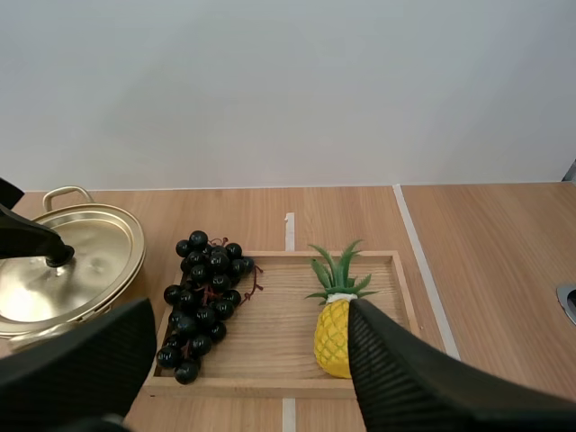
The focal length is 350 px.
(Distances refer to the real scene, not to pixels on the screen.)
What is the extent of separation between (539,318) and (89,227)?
50.8 cm

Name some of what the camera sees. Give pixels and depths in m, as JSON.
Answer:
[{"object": "pineapple", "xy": [333, 329], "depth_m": 0.302}]

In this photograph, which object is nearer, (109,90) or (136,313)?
(136,313)

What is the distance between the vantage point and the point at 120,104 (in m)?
0.450

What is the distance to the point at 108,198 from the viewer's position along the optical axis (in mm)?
537

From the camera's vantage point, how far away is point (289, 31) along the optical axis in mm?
387

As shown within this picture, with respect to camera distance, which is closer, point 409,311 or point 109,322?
point 109,322

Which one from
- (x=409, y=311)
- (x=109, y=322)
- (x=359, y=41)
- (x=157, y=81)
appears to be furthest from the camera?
(x=157, y=81)

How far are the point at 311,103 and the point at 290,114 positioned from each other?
3.2 centimetres

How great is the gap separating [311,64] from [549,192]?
403mm

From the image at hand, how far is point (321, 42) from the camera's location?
39.6 centimetres

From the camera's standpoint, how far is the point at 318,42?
1.298ft

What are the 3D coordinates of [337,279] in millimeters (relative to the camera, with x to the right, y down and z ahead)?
(45, 60, 347)

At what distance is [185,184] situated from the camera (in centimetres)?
54.5

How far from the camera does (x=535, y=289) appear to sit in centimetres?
39.9

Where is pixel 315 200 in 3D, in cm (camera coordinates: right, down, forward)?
(3.5, -2.8, 52.1)

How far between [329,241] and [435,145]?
206 mm

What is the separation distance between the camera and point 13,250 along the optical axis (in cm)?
27.9
